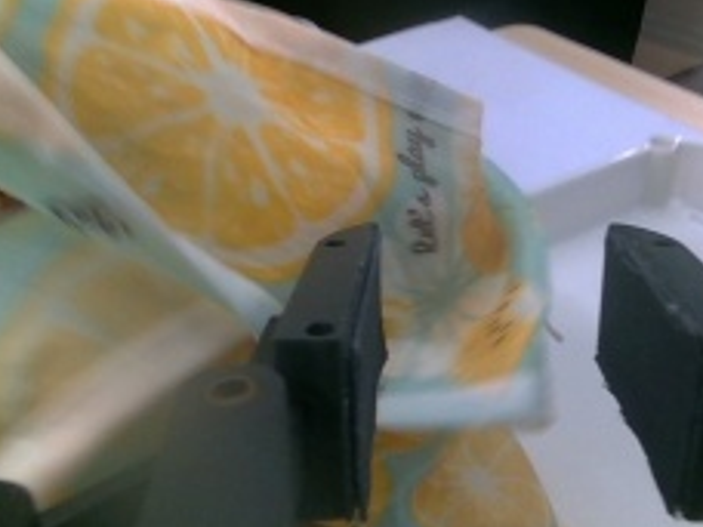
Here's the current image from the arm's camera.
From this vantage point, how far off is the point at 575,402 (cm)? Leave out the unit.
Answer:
25.2
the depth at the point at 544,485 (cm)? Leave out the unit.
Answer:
22.6
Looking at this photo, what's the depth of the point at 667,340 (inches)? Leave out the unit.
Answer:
3.0
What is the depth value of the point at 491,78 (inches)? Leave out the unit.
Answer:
19.5
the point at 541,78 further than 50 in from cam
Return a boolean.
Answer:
False
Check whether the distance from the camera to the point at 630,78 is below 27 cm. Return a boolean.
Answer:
False
